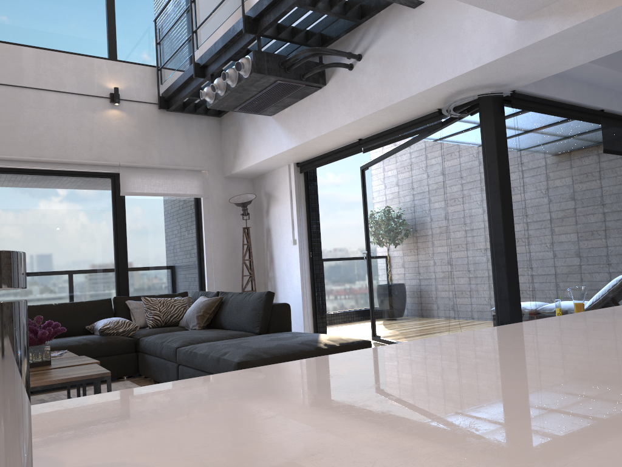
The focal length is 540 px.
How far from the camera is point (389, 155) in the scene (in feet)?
18.5

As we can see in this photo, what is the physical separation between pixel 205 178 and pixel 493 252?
12.2 ft

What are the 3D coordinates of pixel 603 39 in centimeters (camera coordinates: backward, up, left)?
(-311, 117, -169)

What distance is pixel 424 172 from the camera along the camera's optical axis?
4976mm

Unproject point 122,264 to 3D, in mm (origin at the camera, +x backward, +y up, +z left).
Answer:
(-5916, -253, 2072)

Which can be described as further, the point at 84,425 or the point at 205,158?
the point at 205,158

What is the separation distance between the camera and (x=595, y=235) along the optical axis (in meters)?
4.63

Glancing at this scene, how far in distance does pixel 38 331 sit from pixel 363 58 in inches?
122

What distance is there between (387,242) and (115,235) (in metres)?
2.98

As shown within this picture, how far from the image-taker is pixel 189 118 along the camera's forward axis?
6437mm

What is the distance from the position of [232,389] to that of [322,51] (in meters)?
4.03

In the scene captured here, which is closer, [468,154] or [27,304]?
[27,304]

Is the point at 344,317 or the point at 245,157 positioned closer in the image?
the point at 245,157

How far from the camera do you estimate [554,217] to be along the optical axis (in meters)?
4.31

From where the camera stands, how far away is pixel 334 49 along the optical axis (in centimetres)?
425

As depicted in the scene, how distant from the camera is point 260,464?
32 centimetres

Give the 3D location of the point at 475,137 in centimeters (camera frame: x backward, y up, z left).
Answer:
(-420, 81, -128)

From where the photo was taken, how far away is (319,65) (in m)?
4.77

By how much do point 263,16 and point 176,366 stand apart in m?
2.82

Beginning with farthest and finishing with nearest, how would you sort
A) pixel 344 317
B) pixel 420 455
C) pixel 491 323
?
1. pixel 344 317
2. pixel 491 323
3. pixel 420 455

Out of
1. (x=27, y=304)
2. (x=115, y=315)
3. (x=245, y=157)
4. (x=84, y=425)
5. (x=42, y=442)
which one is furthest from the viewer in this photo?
(x=245, y=157)

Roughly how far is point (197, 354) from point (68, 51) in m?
4.02

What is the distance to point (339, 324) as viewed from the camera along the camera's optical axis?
8607 millimetres
